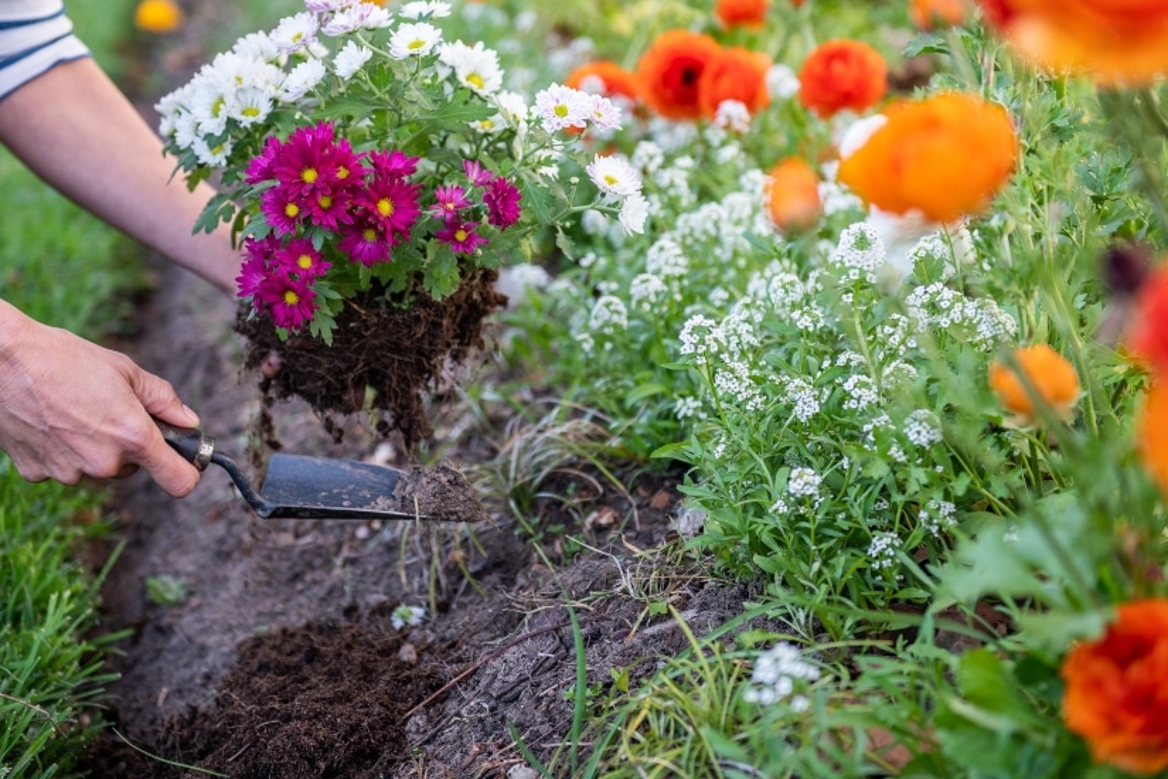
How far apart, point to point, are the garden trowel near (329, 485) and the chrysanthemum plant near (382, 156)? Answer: It's about 19.4 cm.
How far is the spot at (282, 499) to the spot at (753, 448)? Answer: 25.8 cm or so.
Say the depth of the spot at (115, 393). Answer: 91.1 cm from the camera.
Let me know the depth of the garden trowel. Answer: It's roughly 98.2 cm from the lens.
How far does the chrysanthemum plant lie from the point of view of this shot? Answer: Roughly 90.7 cm from the viewpoint.
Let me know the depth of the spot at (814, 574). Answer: It's roughly 85.6 cm from the lens.
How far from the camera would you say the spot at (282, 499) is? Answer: Around 97.0 cm.
